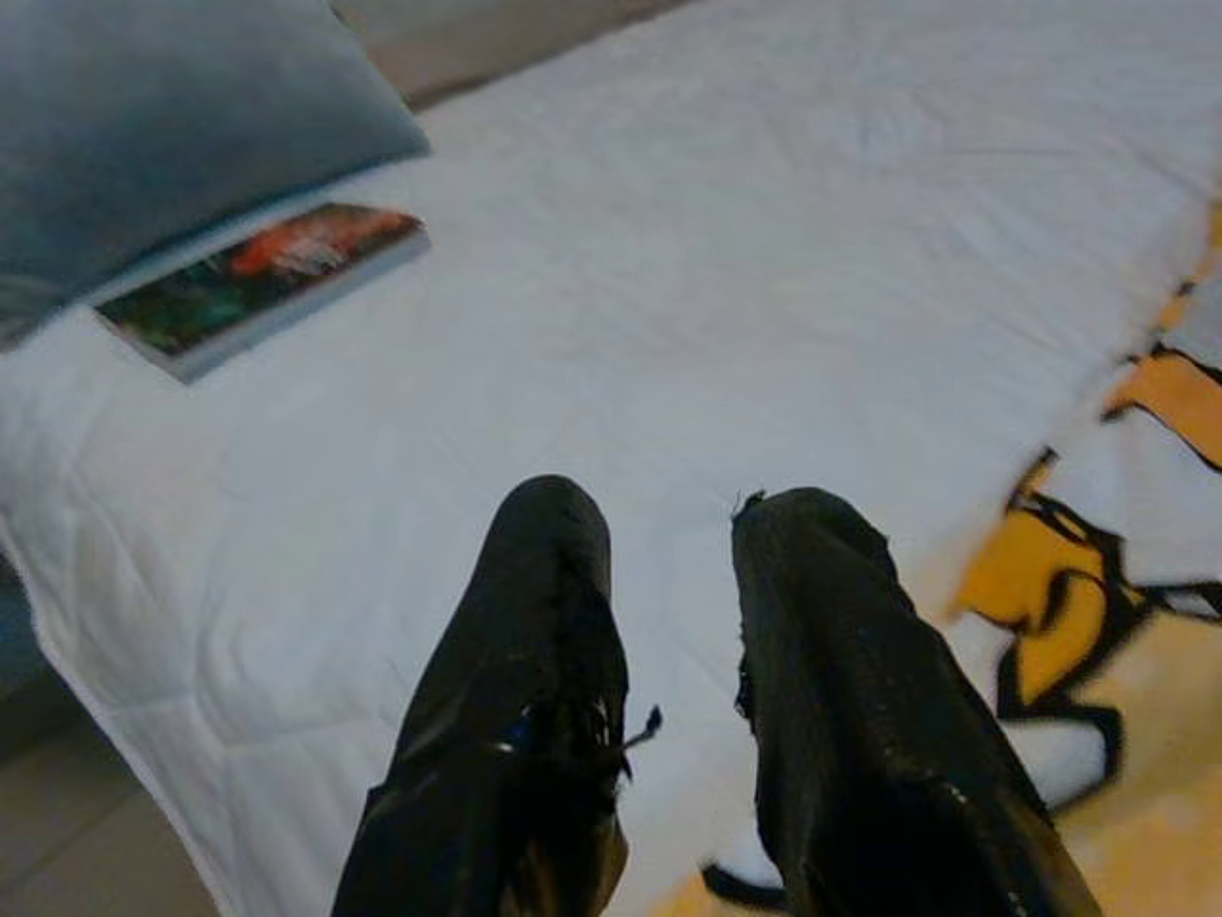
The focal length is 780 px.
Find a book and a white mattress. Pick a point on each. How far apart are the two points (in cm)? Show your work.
Book: at (210, 310), depth ~ 51.2 cm
White mattress: at (778, 243), depth ~ 47.7 cm
Difference in the image plane ~ 37.0 cm
Depth difference = 51.2 - 47.7 = 3.5 cm
Distance = sqrt(difference in the image plane**2 + depth difference**2) = sqrt(37.0**2 + 3.5**2) = 37.2 cm
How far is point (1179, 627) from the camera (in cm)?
22.7
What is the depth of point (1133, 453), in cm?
29.4
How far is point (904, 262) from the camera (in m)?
0.436
